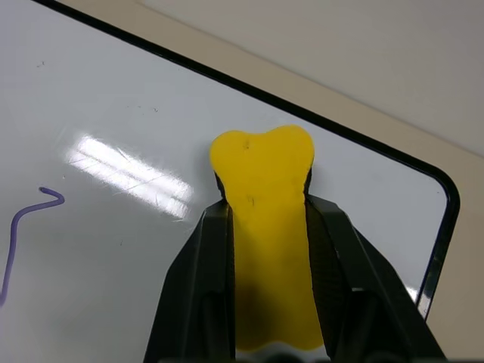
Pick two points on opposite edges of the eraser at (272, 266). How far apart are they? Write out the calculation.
True size ≈ 6.8 cm
Opposite edges: (260, 133), (279, 341)
Apparent size = √((279 − 260)² + (341 − 133)²) = 209 px
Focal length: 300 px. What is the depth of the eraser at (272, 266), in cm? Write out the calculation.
Depth = focal length × true size / apparent size = 300 × 6.8 / 209 = 9.8 cm
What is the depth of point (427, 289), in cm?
10.3
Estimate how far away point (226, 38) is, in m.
0.140
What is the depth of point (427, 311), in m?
0.101
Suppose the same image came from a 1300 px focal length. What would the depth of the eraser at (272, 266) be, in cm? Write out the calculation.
Depth = focal length × true size / apparent size = 1300 × 6.8 / 209 = 42.3 cm
